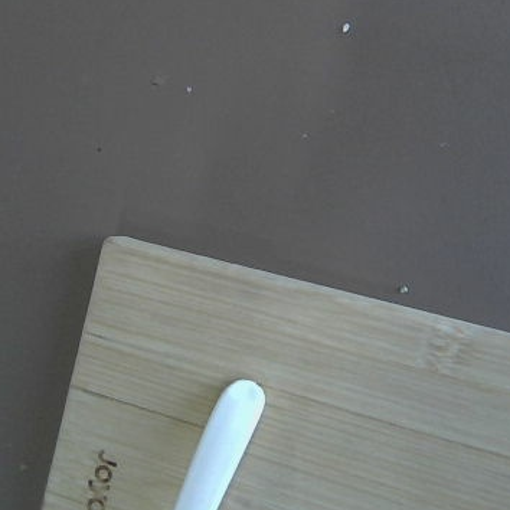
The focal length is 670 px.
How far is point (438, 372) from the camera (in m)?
0.246
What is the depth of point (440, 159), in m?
0.268
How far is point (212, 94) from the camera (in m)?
0.290
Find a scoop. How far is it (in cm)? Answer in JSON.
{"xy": [229, 427], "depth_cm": 24.8}
